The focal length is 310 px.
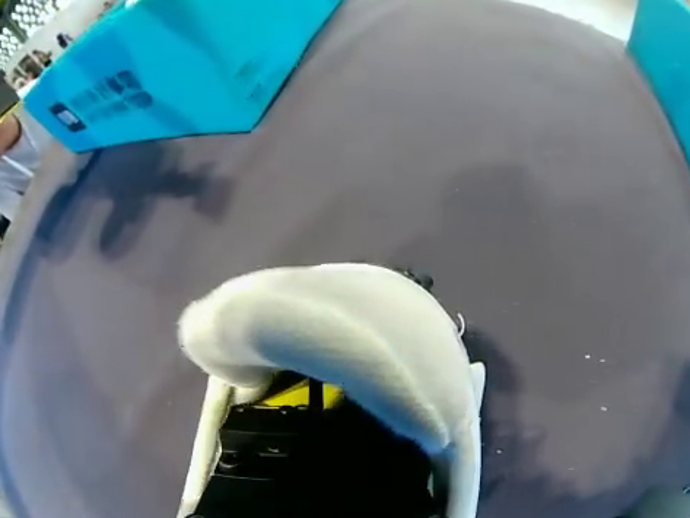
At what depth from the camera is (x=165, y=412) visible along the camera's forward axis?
0.148 metres

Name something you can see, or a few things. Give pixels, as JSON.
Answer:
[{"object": "bent white insole", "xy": [334, 334]}]

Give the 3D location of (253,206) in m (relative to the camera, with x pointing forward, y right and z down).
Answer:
(0.191, -0.059, -0.034)

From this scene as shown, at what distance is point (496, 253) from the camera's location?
15.0cm

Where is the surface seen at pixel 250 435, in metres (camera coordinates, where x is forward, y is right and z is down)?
(0.072, -0.025, 0.049)

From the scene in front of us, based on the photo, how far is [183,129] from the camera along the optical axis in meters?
0.229

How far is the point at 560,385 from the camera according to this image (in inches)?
4.61

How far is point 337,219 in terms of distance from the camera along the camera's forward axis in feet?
0.574

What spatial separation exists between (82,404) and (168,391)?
0.358ft

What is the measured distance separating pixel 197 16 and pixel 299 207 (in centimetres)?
14.2

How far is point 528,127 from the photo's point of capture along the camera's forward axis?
17.7cm

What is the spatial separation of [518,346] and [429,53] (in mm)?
246

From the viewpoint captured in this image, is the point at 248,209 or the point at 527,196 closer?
the point at 527,196

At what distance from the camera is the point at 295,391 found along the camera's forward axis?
0.295 ft

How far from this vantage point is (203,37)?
139 mm

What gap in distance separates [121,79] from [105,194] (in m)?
0.129

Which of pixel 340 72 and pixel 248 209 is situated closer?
pixel 248 209

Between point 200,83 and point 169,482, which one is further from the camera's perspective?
point 200,83
